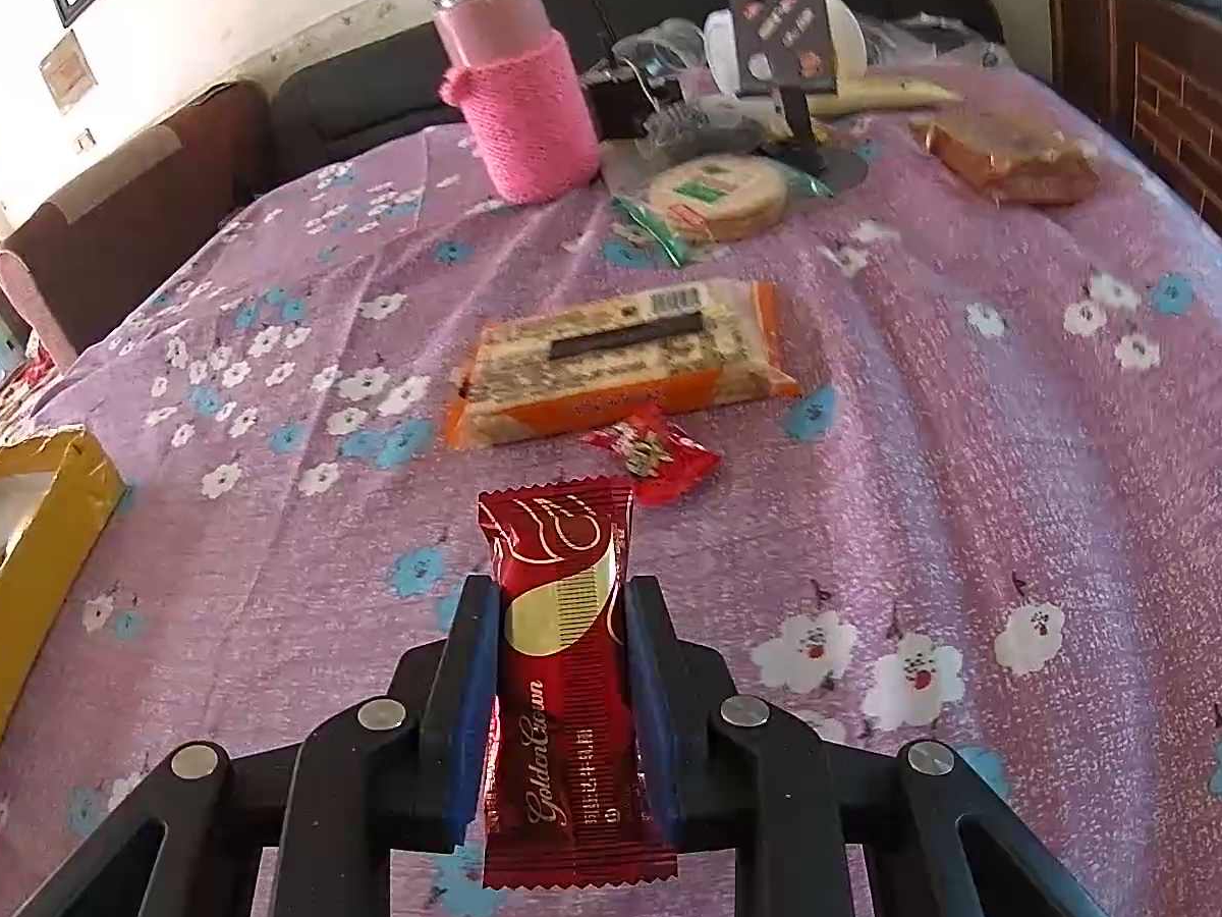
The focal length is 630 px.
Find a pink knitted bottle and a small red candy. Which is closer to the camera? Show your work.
Pink knitted bottle: at (525, 89), depth ≈ 34.2 cm
Small red candy: at (658, 453), depth ≈ 19.2 cm
Compare the depths: 19.2 < 34.2
Answer: small red candy
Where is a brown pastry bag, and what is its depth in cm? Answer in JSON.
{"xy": [1013, 150], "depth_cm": 23.5}
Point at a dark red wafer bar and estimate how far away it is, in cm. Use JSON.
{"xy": [564, 680], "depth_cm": 10.6}
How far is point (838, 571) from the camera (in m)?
0.154
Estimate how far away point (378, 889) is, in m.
0.051
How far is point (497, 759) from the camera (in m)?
0.097
